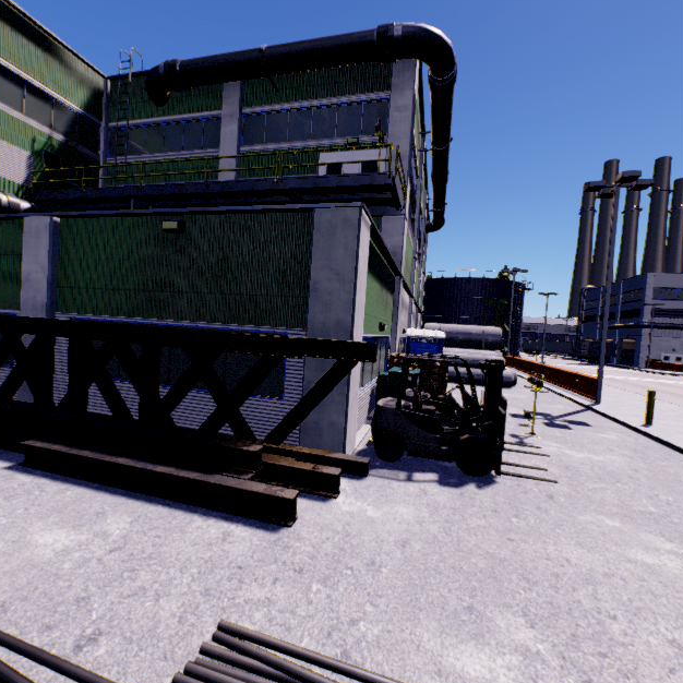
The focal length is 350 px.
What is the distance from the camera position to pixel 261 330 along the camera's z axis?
753 centimetres

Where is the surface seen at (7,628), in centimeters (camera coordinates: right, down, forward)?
(-279, 239, 289)

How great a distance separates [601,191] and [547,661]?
1948cm

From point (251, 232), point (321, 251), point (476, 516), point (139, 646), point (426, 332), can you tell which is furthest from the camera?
point (426, 332)

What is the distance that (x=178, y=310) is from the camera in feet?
26.5

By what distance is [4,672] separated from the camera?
241 cm

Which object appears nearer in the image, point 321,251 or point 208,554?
point 208,554

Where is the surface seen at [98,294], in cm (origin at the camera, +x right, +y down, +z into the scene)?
(-607, -119, 868)

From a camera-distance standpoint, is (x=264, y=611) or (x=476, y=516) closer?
(x=264, y=611)

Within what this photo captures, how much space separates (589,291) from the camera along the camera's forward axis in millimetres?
76632

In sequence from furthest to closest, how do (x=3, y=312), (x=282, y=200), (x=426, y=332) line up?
(x=426, y=332) → (x=282, y=200) → (x=3, y=312)

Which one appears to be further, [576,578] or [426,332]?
[426,332]

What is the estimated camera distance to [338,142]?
15276 millimetres

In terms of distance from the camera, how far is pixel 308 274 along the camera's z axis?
7241mm

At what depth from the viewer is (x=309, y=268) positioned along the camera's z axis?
7.23 metres

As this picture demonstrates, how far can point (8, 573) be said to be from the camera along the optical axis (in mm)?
3495

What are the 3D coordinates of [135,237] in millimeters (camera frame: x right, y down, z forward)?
(-4954, -2511, 8362)

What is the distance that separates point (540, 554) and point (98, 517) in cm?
572

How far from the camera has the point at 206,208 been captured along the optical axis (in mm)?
7544

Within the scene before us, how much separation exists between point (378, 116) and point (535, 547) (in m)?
16.1

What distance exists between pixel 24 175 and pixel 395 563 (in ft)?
68.0

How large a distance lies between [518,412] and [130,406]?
1287cm

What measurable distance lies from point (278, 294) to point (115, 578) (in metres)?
5.27
